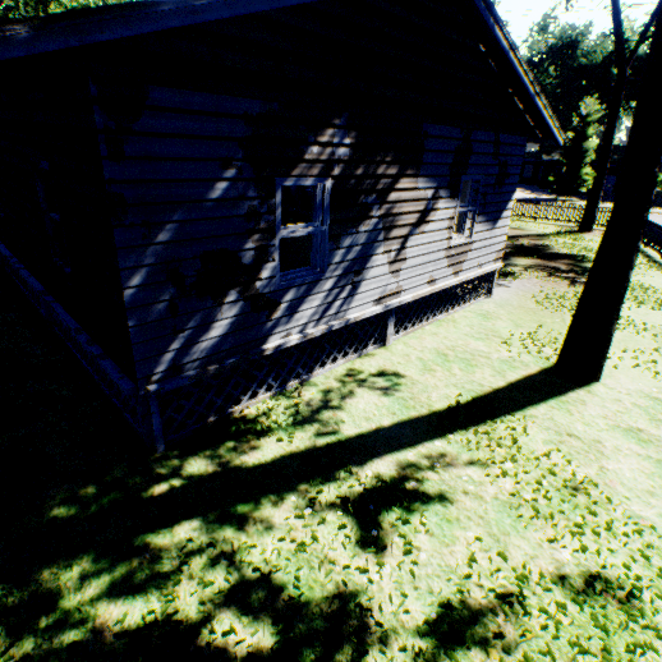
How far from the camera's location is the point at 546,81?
63.5 meters

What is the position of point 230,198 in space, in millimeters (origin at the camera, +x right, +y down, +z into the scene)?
(-1262, -1687, 5199)

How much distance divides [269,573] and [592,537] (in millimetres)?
3731

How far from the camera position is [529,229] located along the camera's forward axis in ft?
75.2

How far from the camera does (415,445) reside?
6106 mm

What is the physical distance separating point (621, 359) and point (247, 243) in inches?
334

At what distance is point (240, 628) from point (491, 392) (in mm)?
5396

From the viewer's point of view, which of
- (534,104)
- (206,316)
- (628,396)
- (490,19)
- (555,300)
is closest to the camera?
(206,316)

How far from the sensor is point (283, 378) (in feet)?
25.0

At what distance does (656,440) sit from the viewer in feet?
20.9

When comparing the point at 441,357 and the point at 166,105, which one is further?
the point at 441,357

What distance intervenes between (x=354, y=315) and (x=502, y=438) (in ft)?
10.8

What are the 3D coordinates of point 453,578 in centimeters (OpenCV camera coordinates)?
(128, 256, 431)

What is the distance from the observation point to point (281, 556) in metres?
4.50

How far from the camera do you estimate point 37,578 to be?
428 cm

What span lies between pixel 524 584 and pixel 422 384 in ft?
12.3

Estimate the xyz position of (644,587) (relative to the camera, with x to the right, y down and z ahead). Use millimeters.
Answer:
(3305, 2688, 4234)

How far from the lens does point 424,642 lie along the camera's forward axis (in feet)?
12.4

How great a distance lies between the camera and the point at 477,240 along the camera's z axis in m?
10.2

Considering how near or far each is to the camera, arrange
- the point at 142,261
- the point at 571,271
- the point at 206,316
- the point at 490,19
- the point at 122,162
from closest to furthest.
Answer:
the point at 122,162 < the point at 142,261 < the point at 206,316 < the point at 490,19 < the point at 571,271

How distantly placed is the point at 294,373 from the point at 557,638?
4908 mm

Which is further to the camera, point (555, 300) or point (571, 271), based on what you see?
point (571, 271)
